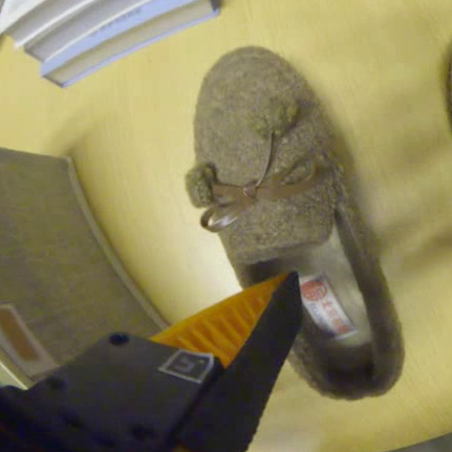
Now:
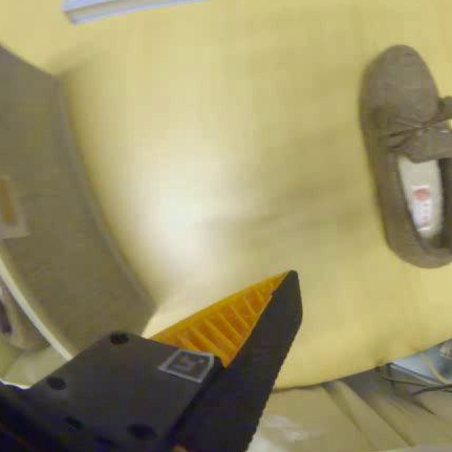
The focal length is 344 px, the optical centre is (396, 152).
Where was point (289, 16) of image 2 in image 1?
[324, 12]
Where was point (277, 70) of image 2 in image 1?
[328, 85]
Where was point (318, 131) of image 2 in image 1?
[405, 155]
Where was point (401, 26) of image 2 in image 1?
out of view
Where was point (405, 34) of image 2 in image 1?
out of view
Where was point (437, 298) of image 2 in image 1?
out of view
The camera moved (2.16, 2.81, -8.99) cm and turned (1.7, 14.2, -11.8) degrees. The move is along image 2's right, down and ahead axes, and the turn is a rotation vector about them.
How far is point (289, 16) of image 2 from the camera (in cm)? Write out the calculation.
In image 1: (324, 12)
Lens distortion: too large to triangulate
Depth ≈ 33.1 cm
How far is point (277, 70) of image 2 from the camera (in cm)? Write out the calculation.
In image 1: (328, 85)
Lens distortion: too large to triangulate
Depth ≈ 31.8 cm
